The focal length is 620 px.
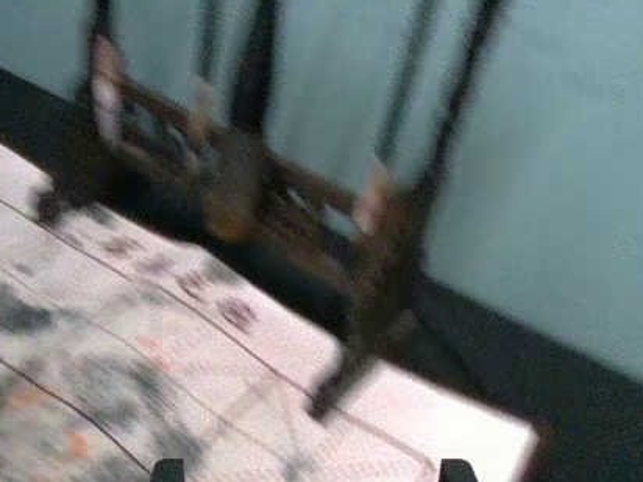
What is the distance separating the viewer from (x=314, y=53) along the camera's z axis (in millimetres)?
455

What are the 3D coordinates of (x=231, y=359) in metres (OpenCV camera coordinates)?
(-0.052, 0.069, 0.351)

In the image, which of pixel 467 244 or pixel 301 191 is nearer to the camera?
pixel 301 191

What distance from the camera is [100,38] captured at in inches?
14.78

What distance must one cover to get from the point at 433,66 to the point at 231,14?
16.8 cm

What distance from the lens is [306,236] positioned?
0.36 m

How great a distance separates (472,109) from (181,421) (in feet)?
0.86

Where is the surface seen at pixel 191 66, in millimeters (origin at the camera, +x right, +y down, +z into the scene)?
(-110, -146, 520)

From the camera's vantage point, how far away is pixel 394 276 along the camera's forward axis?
314 mm

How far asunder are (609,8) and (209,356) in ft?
0.96

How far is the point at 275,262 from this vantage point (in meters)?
0.44

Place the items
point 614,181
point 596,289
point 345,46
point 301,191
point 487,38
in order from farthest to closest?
point 345,46 > point 596,289 > point 614,181 > point 301,191 > point 487,38

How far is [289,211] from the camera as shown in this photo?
0.36m

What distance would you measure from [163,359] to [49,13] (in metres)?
0.41

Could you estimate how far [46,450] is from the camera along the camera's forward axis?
0.910 ft

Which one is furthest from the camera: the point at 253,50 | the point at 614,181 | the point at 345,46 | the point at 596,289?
the point at 345,46

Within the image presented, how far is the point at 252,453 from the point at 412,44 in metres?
0.21

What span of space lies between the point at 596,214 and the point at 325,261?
174 millimetres

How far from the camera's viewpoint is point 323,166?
486 mm

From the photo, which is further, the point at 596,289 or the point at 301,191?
the point at 596,289

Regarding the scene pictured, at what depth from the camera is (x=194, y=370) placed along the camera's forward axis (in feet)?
1.11

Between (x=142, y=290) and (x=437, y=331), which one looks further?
(x=437, y=331)

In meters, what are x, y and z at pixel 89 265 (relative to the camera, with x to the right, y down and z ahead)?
(-0.155, 0.017, 0.402)
